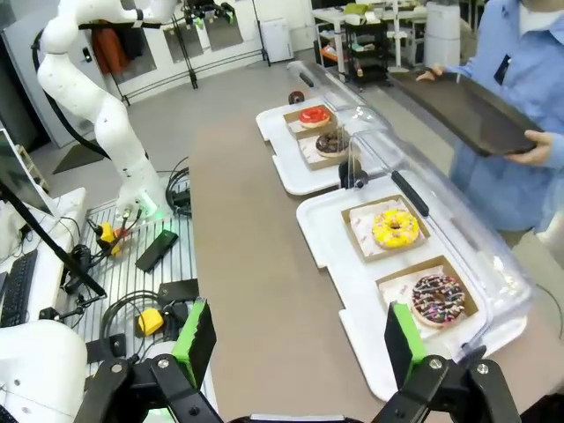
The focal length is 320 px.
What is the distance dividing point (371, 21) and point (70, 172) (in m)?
3.506

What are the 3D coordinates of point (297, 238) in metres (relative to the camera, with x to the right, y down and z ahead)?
(0.031, 0.041, 0.672)

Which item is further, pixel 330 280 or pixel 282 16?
pixel 282 16

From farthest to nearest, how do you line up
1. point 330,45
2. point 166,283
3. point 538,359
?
point 330,45 → point 166,283 → point 538,359

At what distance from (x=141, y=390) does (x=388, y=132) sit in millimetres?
597

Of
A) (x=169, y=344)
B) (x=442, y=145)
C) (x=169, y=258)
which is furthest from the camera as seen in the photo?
(x=442, y=145)

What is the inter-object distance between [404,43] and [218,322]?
3.727 metres

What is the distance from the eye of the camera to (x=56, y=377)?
0.288 m

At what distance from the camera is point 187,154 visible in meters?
2.588

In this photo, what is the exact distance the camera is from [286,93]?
3.084 metres

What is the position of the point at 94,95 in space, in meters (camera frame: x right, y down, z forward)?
(-0.529, -0.347, 0.744)

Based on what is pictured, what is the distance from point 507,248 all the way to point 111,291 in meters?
0.968

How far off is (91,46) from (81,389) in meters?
4.115

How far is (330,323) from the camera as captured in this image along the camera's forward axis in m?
0.527

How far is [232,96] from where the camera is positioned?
329.4 cm

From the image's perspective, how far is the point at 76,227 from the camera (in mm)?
1010

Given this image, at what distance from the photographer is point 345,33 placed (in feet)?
9.316

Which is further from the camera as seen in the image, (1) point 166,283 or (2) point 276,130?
(2) point 276,130

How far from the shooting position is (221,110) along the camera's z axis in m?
3.071

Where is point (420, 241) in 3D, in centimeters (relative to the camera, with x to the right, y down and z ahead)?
(27.0, 4.5, 58.6)

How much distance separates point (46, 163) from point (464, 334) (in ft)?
15.279

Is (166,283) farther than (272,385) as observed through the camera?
Yes

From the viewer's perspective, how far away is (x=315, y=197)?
2.316ft
